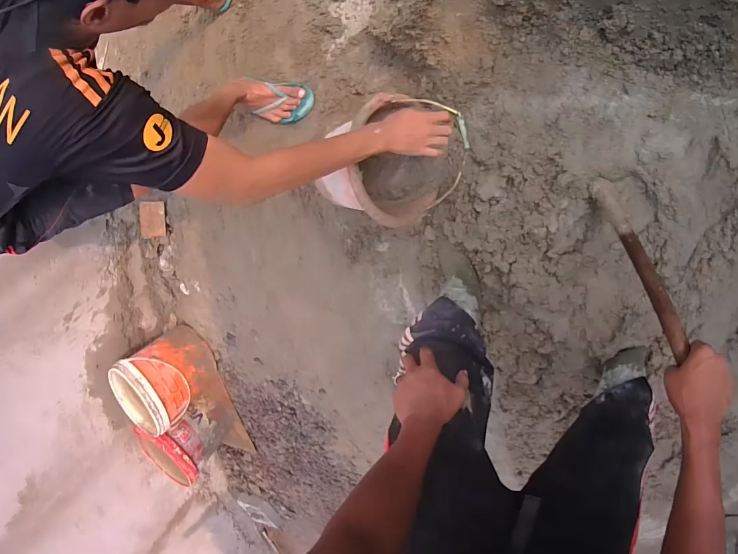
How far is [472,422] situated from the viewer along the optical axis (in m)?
0.605

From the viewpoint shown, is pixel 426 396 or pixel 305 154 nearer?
pixel 426 396

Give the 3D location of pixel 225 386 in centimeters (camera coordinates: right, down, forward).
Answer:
(-57.7, 41.3, 152.1)

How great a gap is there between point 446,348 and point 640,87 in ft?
2.185

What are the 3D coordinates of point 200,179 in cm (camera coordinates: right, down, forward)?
(-23.5, -13.7, 52.8)

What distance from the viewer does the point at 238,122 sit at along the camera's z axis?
1.060 m

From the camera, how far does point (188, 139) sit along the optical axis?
485mm

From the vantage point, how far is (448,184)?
88.8cm

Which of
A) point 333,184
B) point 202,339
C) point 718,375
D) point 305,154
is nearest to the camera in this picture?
point 718,375

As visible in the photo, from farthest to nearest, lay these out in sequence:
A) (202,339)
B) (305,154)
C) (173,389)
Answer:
(202,339)
(173,389)
(305,154)

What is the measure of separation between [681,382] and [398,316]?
0.792 m

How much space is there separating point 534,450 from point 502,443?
0.100 meters

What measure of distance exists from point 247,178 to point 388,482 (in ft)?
1.454

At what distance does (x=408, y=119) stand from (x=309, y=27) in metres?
0.457

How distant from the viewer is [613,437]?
1.859 ft

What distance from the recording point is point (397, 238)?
103.6 cm

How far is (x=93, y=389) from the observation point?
3.946 feet

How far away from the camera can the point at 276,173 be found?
0.599 metres

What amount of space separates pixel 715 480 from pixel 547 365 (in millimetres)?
649

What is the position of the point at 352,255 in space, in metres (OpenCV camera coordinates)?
(-0.043, -0.054, 1.050)

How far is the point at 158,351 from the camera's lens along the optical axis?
1.310 m

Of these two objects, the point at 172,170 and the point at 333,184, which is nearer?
the point at 172,170
